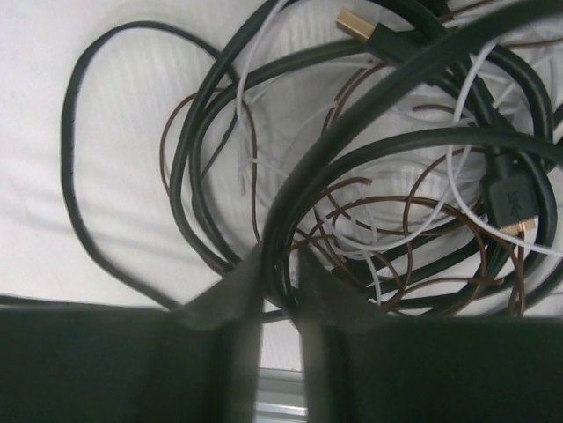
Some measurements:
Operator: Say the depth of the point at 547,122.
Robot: about 0.128 metres
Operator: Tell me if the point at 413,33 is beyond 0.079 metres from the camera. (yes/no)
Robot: yes
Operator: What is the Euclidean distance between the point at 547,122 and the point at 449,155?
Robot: about 0.035 metres
